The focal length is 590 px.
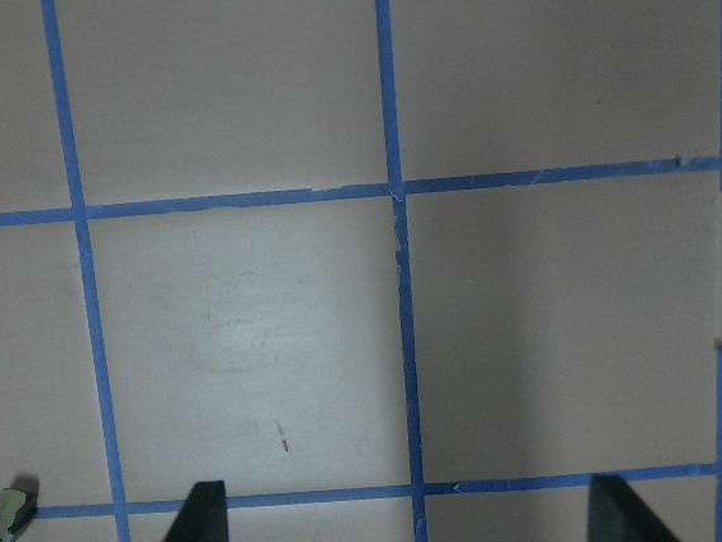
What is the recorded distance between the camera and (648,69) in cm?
43.0

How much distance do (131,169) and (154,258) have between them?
6.8 cm

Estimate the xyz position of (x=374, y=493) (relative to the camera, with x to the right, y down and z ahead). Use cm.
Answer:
(1.1, 18.0, 47.7)

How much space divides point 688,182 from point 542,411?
8.03 inches

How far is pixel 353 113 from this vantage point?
1.434 feet

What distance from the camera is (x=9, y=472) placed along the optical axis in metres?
0.48

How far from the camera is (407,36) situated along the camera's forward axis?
16.91 inches

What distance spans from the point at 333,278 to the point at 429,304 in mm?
76

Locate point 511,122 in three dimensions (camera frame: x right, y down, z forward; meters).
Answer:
(0.110, -0.109, 0.436)

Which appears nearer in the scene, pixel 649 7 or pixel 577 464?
pixel 649 7

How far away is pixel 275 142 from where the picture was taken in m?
0.44

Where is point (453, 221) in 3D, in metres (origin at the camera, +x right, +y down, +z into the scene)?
(0.070, -0.037, 0.447)

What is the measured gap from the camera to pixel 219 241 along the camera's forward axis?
17.75 inches

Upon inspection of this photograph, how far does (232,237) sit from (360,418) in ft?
0.57

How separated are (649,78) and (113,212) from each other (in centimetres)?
40.8

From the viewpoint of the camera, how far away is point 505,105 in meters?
0.43

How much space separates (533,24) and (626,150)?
11.4 cm

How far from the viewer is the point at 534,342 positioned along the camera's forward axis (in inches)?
18.05

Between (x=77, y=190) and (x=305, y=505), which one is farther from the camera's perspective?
(x=305, y=505)

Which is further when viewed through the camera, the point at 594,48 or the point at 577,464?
the point at 577,464

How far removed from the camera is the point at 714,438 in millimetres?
467
